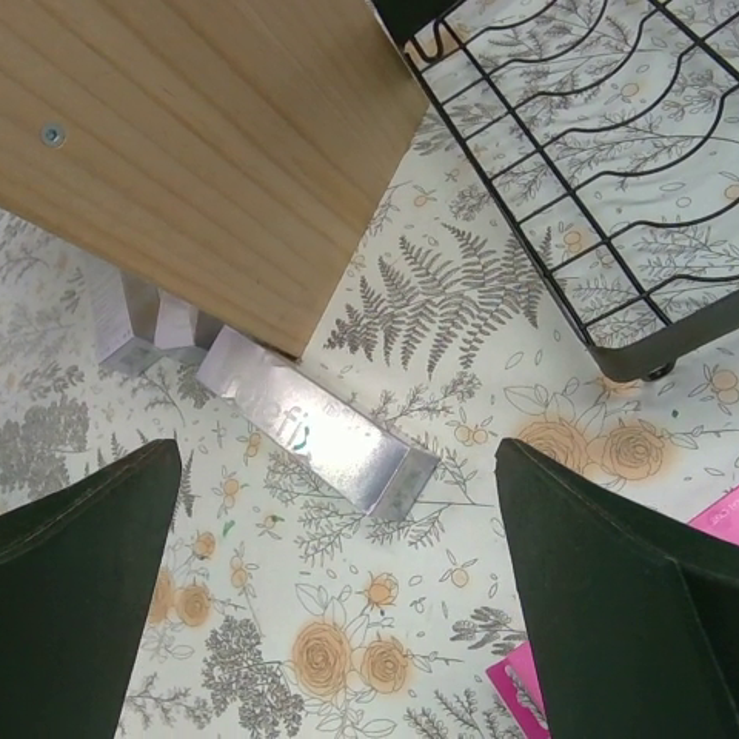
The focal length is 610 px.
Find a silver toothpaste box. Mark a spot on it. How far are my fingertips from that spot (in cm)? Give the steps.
Where the fingertips would meet: at (335, 454), depth ≈ 14.9 cm
Silver toothpaste box: at (359, 458), depth ≈ 32.6 cm
Ahead = object depth − fingertip depth = 32.6 − 14.9 = 17.7 cm
Right of the fingertips ≈ 1.1 cm
Down from the fingertips ≈ 2.5 cm
Straight-line distance = √(ahead² + right² + down²) = √(17.7² + 1.1² + 2.5²) = 17.9 cm
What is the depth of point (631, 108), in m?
0.331
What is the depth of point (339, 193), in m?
0.384
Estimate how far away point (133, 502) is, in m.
0.117
